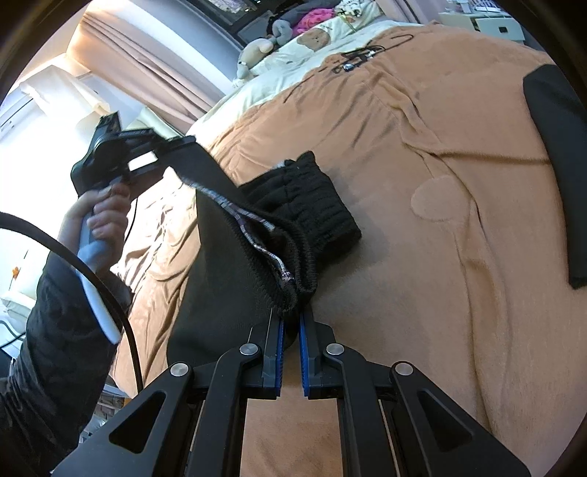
Prompt: Checking: how far is point column 368, row 265 from my camera right now? A rough figure will do. Write numbers in words.
Response: nineteen centimetres

Prompt: Checking: how far is point column 416, row 168 from my camera right now? A rough figure will do. Write numbers in words.
Response: twenty centimetres

Prompt: Checking: how far is point column 383, row 239 from my camera right now? A rough figure will do. Write numbers in words.
Response: nineteen centimetres

Prompt: Checking: how far is point column 325, row 142 from my camera right now? A rough figure will do. Write numbers in words.
Response: thirty-five centimetres

Prompt: Checking: how far is point column 415, row 360 from my camera right now? A rough figure will do. Write numbers in words.
Response: thirteen centimetres

Prompt: Checking: how far is point column 137, row 152 from my camera right now? A rough figure will do. Write numbers in words.
Response: sixteen centimetres

Prompt: Under 10 centimetres from the camera, point column 423, row 285? Return a boolean.
Response: false

